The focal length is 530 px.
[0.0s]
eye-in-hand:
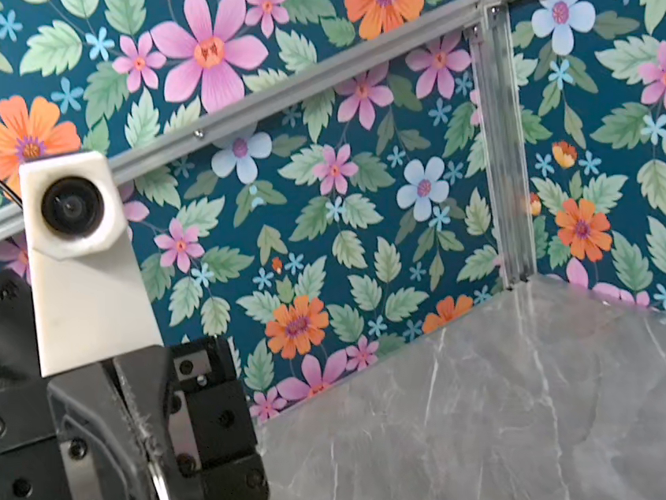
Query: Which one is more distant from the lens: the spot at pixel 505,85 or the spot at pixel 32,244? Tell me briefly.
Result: The spot at pixel 505,85 sits farther back.
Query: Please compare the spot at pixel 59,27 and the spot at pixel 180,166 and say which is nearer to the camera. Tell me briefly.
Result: It looks like the spot at pixel 59,27 is nearer.
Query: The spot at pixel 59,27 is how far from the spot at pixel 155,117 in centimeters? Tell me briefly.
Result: Somewhere around 14.6 cm.
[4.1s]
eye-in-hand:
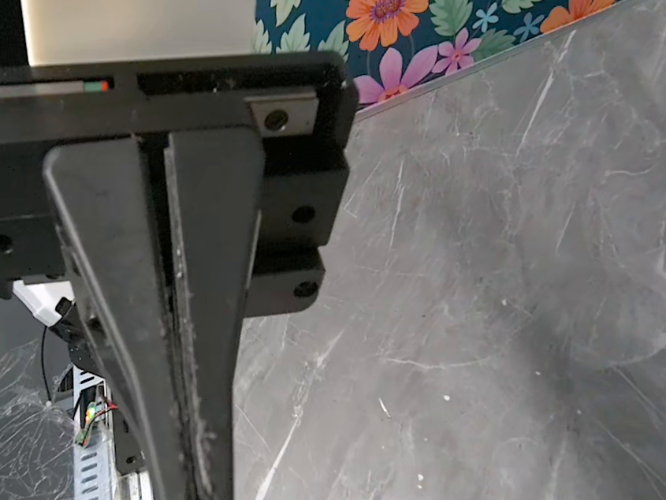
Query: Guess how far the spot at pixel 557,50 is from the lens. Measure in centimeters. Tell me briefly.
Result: 73.6 cm from the camera.
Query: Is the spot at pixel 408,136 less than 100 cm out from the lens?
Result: yep
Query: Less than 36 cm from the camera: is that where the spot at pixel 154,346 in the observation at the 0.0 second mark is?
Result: yep
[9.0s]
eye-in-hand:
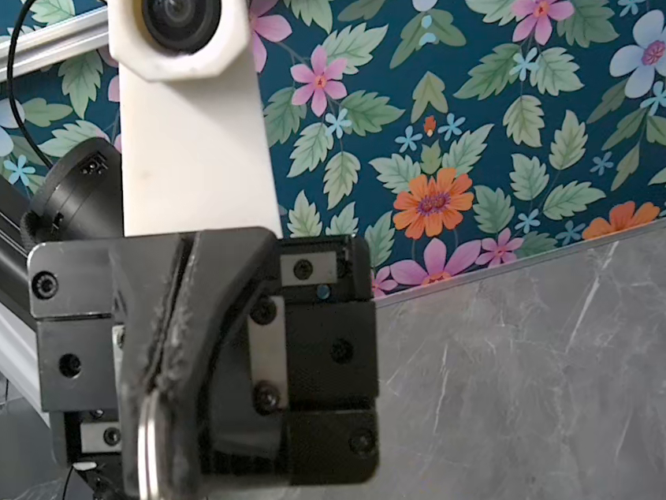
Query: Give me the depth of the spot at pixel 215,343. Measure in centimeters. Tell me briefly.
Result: About 13.0 cm.
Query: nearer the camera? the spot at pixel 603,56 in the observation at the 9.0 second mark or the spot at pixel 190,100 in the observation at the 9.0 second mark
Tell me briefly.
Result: the spot at pixel 190,100 in the observation at the 9.0 second mark
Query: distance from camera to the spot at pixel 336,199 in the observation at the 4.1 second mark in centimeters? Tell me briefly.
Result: Looks like 15.6 cm.
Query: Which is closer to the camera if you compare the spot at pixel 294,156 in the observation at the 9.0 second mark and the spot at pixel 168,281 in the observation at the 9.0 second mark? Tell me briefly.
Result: The spot at pixel 168,281 in the observation at the 9.0 second mark is nearer.
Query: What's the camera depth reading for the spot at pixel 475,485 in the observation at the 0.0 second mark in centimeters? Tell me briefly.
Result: 57.9 cm.
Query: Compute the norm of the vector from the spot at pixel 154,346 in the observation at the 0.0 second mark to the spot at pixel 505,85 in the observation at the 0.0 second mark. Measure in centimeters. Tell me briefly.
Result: approx 78.7 cm
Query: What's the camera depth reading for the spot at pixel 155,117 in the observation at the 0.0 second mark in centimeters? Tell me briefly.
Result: Its depth is about 67.0 cm.
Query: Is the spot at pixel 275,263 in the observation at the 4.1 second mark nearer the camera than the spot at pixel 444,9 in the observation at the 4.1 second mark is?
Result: yep
